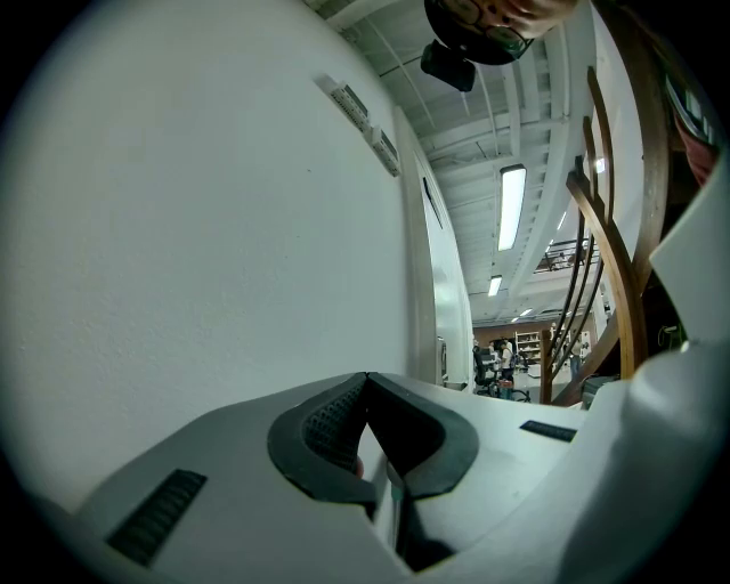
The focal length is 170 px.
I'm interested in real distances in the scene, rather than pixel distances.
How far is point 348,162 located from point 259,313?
194 millimetres

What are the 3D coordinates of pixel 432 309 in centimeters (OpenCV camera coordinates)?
(11.4, 3.3, 28.3)

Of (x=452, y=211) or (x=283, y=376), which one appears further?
(x=452, y=211)

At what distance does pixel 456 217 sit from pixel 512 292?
2969 millimetres

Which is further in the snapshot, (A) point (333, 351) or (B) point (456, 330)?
(B) point (456, 330)

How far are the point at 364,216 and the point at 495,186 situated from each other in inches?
78.56

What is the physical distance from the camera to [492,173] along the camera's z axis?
3.983 ft

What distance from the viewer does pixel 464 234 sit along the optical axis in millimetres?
2180

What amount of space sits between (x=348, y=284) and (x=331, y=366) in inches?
2.72

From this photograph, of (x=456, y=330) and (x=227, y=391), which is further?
(x=456, y=330)

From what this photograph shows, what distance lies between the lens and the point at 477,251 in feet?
8.201

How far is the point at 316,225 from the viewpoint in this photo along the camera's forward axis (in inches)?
4.96

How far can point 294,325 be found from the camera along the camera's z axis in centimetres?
10.0

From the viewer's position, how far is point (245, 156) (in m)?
0.079

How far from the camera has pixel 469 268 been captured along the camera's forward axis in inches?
119.68

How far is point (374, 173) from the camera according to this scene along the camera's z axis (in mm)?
236

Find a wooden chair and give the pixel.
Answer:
(611, 240)

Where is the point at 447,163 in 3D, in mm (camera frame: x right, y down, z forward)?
(695, -1085, 1198)
